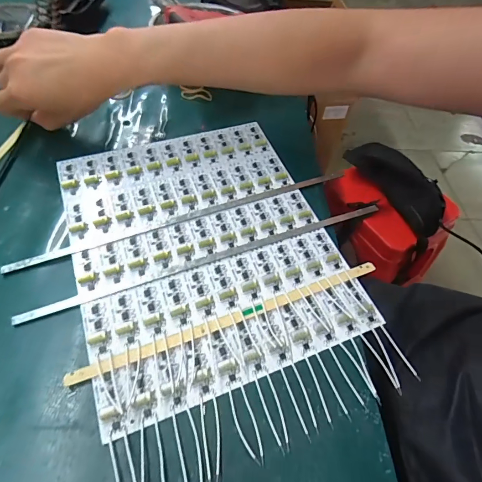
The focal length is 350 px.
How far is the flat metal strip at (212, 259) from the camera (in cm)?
27.6
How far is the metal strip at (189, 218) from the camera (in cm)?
29.8
